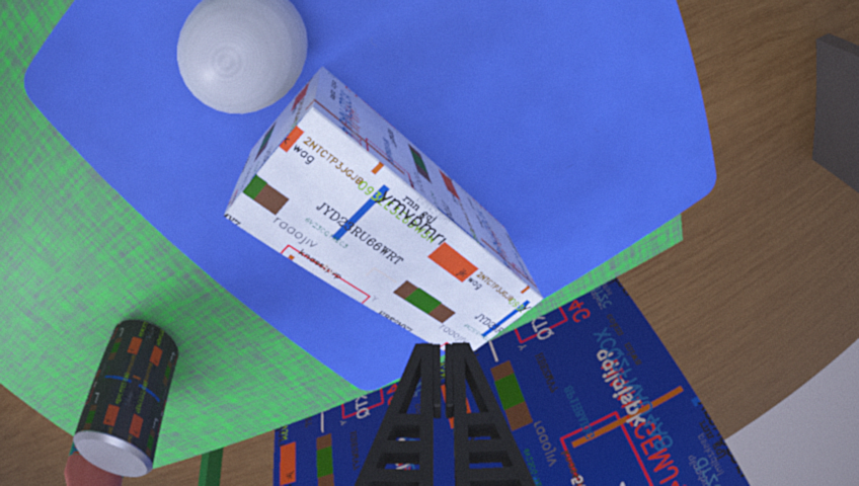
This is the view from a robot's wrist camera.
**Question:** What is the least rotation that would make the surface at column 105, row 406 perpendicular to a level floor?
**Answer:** 0 deg

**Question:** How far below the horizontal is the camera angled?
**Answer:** 53 deg

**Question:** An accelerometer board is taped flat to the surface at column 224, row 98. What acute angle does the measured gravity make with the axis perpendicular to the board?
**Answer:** 35 deg

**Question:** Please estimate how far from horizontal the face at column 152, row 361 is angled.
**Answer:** 90 deg

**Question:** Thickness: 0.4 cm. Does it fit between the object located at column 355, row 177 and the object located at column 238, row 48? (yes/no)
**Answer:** Yes

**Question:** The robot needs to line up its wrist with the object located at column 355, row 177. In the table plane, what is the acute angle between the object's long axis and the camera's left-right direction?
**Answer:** 47 deg

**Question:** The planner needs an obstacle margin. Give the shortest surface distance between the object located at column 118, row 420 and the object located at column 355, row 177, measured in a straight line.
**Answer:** 18.7 cm

